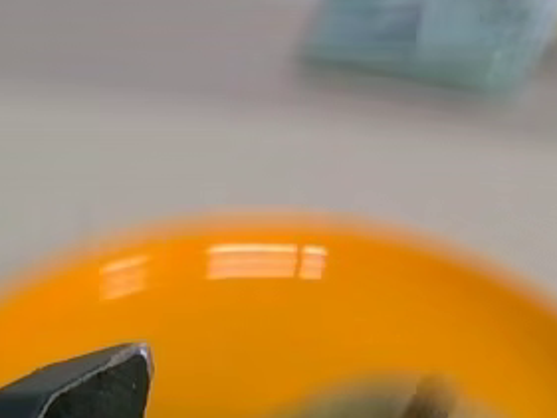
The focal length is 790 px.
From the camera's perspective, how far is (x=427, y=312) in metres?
0.23

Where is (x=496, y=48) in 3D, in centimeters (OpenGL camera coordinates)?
(11.5, 8.4, -41.4)

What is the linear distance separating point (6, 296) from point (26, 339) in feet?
0.04

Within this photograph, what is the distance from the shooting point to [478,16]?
1.454ft

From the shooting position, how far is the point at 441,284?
239 mm

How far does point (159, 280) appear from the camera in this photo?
224mm

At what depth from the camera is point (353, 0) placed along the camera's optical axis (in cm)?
46.2

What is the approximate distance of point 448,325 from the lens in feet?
0.76

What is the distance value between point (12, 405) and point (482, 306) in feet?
0.59

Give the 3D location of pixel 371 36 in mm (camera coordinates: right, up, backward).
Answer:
(50, 89, -421)

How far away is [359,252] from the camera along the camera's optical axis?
0.24m

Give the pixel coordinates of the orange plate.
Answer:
[195, 349]

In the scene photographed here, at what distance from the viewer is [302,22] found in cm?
43.8
